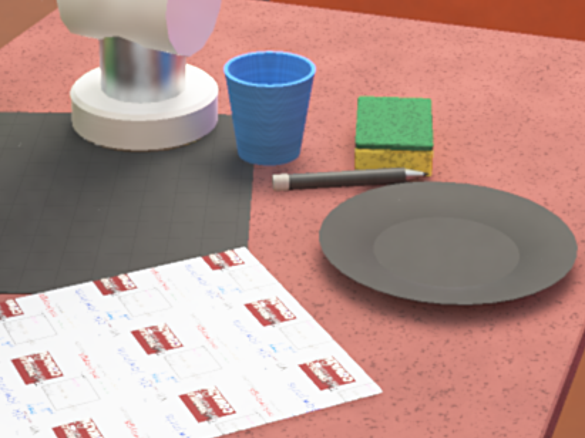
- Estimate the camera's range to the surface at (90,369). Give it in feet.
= 3.4
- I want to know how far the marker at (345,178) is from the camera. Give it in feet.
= 4.1
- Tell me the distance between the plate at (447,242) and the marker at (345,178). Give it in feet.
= 0.4
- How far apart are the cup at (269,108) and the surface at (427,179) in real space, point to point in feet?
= 0.5
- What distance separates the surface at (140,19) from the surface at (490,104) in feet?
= 1.1
